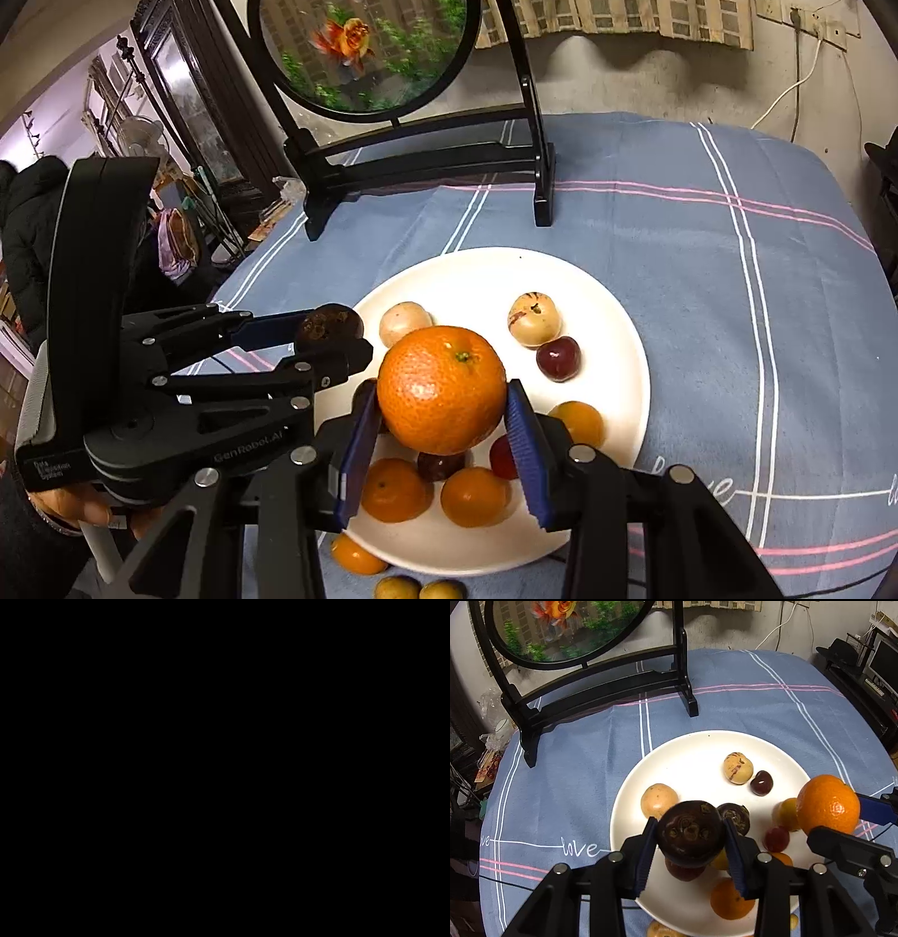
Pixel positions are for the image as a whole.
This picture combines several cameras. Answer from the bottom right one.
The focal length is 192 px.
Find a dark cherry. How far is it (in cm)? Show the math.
Position in the image: (761, 782)
Edges: (754, 794), (770, 774)
Size in the image = √((770 − 754)² + (794 − 774)²) = 26 px
Actual size ≈ 3.2 cm
Distance from the camera = focal length × actual size ÷ size in the image = 192 × 3.2 ÷ 26 = 23.6 cm
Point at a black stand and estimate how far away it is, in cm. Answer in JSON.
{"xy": [605, 690], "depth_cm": 31.1}
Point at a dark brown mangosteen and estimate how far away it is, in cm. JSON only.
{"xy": [689, 834], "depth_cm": 10.1}
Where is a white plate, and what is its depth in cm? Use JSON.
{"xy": [689, 749], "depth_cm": 25.9}
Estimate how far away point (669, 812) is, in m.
0.112
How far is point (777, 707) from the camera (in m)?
0.327
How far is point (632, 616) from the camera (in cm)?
21.4
